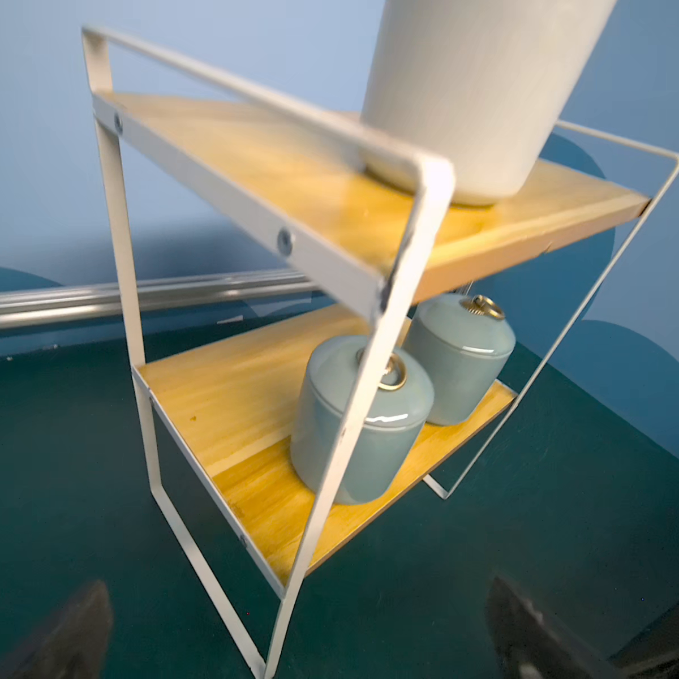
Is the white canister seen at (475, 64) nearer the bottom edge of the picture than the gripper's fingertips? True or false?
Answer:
False.
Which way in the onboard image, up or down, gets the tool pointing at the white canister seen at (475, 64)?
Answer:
Looks like up.
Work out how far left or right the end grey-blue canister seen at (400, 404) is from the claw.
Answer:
0.054 metres to the right, roughly.
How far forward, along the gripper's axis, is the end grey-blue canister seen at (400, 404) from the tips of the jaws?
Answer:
0.107 metres more.
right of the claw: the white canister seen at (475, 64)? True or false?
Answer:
True
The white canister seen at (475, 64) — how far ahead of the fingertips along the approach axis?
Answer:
Close to 0.083 metres.
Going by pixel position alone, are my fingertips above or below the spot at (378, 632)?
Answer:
In the image, the fingertips are above the spot at (378, 632).
